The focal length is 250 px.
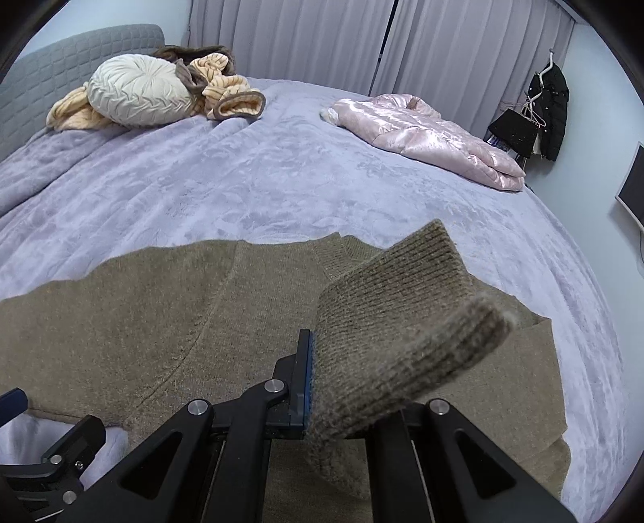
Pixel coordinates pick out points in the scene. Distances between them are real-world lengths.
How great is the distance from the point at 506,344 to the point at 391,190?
0.882 feet

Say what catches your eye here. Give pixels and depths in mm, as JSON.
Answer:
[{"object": "pink jacket", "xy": [435, 136], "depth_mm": 472}, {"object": "bed", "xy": [281, 169], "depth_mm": 342}]

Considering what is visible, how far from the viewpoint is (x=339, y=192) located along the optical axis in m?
0.320

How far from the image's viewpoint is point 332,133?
510 mm

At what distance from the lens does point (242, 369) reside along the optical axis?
15.3cm

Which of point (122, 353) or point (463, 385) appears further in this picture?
point (463, 385)

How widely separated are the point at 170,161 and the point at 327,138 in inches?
12.33

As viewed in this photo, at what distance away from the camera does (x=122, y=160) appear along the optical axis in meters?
0.330

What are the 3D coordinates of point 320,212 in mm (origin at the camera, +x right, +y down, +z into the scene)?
(6, -73, 286)

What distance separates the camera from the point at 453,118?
1.254m

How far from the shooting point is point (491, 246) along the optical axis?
305 mm

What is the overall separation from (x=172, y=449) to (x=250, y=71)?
1911 mm

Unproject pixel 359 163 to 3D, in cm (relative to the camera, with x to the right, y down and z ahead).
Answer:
(7.8, -19.7, 40.1)

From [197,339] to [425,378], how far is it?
156 mm

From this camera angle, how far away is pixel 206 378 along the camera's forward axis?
0.142 metres

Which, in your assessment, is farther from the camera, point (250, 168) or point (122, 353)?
point (250, 168)

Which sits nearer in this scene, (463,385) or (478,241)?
(463,385)

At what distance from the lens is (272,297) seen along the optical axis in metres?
0.197
